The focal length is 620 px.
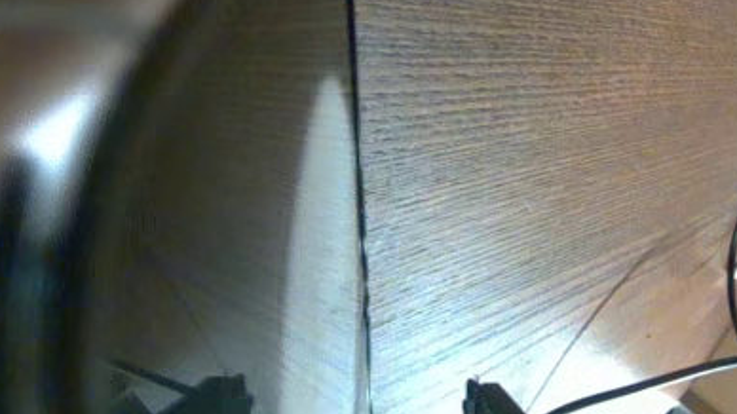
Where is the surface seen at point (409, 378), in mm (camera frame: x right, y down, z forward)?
(11, 47, 170)

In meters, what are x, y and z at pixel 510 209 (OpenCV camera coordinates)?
(0.037, 0.001, 0.159)

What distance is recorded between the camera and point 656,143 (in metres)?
0.21

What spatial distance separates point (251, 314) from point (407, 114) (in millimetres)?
45

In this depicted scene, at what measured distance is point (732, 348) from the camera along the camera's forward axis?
31.15 inches

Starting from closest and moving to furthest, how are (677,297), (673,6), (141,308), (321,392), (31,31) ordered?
(31,31) < (141,308) < (321,392) < (673,6) < (677,297)

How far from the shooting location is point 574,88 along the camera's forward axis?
5.89 inches

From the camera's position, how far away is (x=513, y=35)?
12.1cm

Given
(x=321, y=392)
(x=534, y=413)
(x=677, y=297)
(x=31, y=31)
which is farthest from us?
(x=677, y=297)

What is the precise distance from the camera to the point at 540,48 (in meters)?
0.13

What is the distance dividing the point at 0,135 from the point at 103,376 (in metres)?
0.04

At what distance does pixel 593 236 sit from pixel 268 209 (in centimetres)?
14.9

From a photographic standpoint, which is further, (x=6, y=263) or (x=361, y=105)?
(x=361, y=105)

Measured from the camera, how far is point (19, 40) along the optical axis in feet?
0.21

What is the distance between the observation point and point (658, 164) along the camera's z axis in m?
0.22

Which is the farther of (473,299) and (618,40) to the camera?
(473,299)

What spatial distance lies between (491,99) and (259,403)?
0.255 ft

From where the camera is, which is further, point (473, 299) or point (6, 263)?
point (473, 299)

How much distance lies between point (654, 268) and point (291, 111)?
0.26 meters

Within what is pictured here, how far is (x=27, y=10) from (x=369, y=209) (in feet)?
0.22

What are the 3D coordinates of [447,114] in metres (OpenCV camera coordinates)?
(0.016, -0.018, 0.120)

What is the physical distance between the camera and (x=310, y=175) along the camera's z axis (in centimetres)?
10.3

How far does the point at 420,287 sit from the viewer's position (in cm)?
14.8
